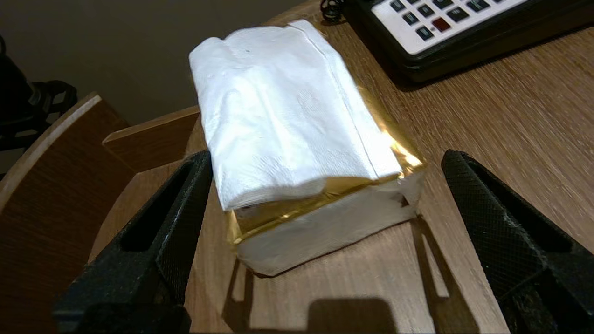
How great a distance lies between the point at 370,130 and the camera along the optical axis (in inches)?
5.47

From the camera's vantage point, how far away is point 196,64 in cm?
16.8

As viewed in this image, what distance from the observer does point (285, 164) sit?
0.409ft

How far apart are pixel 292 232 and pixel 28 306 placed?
0.933ft

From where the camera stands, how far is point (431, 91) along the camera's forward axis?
0.24m

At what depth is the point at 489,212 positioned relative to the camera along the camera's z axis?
0.08m

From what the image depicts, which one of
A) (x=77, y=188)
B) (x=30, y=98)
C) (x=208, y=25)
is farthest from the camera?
(x=208, y=25)

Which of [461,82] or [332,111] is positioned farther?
[461,82]

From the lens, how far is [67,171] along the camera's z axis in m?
0.32

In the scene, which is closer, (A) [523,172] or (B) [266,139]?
(B) [266,139]

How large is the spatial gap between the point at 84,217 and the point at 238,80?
12.17 inches

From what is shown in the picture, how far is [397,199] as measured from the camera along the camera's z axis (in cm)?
15.1

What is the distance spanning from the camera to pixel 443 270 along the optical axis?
0.16 meters

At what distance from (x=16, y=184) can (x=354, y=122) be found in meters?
0.32

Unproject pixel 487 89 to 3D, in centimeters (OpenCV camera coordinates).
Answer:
(14.5, -5.9, 22.7)

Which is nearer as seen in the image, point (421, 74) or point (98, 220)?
point (421, 74)

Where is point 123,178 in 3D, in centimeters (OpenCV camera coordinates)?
(-22.4, 1.5, 38.8)

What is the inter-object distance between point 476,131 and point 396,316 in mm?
137

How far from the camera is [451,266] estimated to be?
16.4cm

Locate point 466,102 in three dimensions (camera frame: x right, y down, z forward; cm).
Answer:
(12.7, -4.8, 22.5)

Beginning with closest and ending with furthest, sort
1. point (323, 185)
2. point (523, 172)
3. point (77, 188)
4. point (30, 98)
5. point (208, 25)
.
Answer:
point (323, 185) → point (523, 172) → point (77, 188) → point (30, 98) → point (208, 25)

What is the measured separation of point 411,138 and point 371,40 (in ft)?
0.40

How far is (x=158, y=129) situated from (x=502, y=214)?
34.8 cm
